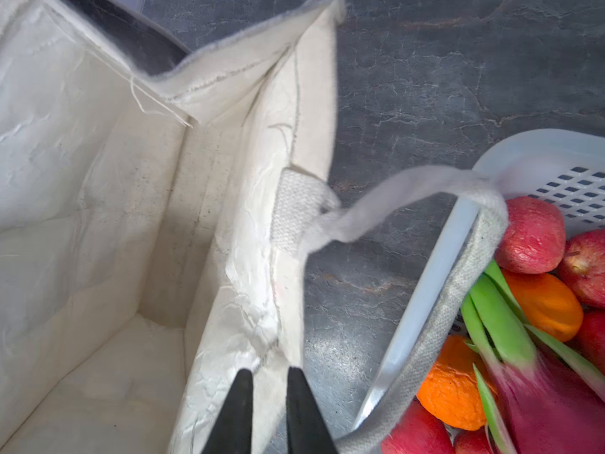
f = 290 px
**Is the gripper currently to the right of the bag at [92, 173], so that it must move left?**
Yes

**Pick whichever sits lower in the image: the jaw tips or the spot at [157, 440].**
The spot at [157, 440]

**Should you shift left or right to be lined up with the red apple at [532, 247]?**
Right

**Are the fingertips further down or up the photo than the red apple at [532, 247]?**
Down

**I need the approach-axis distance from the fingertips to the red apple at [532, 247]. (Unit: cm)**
11.7 centimeters

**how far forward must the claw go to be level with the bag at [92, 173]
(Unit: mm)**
167 millimeters

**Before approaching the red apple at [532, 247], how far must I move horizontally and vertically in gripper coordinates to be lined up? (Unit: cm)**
Right: 19.8 centimeters and down: 2.4 centimeters

